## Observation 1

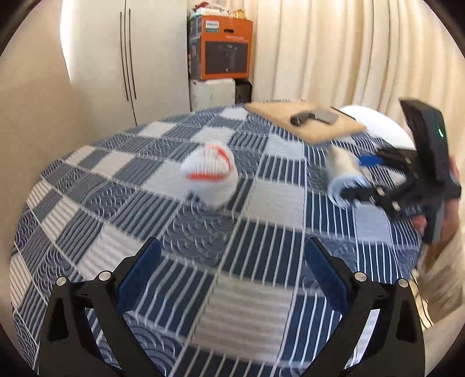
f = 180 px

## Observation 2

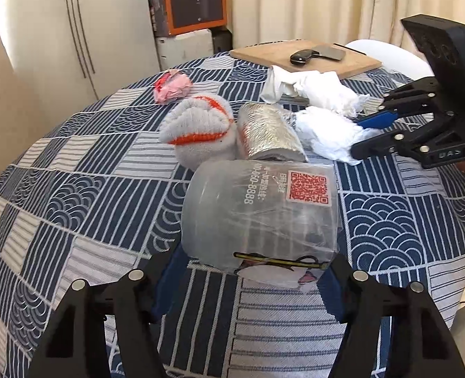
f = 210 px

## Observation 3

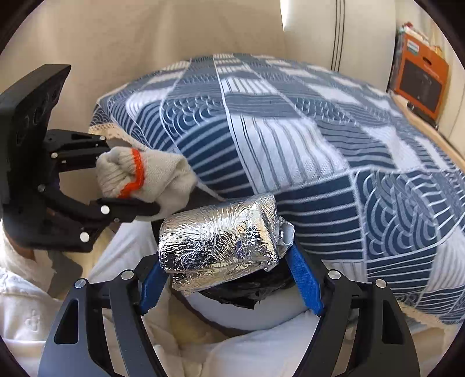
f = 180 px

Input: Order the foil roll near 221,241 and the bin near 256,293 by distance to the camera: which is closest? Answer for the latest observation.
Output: the foil roll
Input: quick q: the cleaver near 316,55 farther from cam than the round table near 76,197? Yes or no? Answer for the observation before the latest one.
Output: yes
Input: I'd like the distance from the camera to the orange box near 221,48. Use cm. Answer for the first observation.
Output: 99.8 cm
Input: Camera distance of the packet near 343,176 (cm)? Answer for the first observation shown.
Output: 16.7 cm
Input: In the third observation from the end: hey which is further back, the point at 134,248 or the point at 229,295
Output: the point at 134,248
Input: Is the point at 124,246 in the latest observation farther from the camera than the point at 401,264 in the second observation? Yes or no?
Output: yes
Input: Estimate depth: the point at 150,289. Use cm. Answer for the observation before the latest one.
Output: 7.3 cm
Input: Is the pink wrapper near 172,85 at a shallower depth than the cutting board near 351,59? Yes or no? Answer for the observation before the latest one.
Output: yes
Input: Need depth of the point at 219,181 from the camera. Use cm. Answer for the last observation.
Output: 16.6 cm
